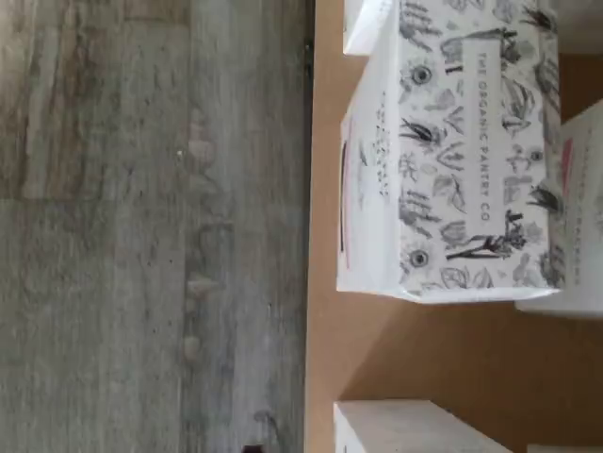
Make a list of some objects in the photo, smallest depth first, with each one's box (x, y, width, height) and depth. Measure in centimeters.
- white patterned box: [337, 0, 226, 303], 21.4 cm
- white patterned box: [334, 400, 175, 53], 30.3 cm
- white patterned box: [517, 101, 86, 216], 32.7 cm
- white patterned box: [344, 0, 49, 55], 35.5 cm

